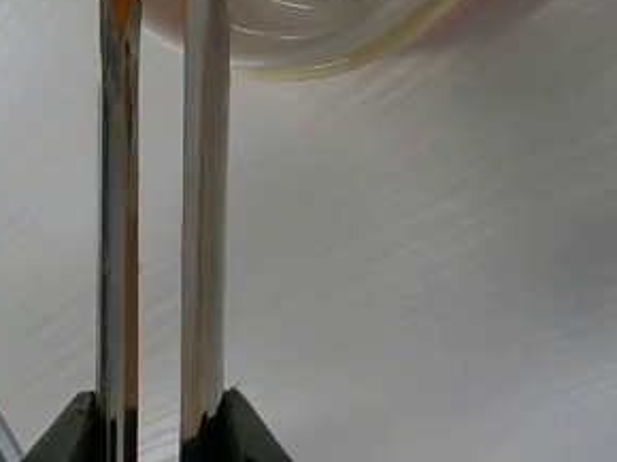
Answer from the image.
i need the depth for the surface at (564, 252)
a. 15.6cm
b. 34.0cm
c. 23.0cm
c. 23.0cm
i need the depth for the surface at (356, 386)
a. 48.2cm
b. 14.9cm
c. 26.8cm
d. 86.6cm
c. 26.8cm
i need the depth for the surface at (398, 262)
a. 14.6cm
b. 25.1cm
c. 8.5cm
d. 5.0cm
b. 25.1cm
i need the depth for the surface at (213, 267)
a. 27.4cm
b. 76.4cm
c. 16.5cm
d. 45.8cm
a. 27.4cm
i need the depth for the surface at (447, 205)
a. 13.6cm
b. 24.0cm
b. 24.0cm
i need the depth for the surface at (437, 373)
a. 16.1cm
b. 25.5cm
b. 25.5cm
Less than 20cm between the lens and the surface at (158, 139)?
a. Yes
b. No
b. No
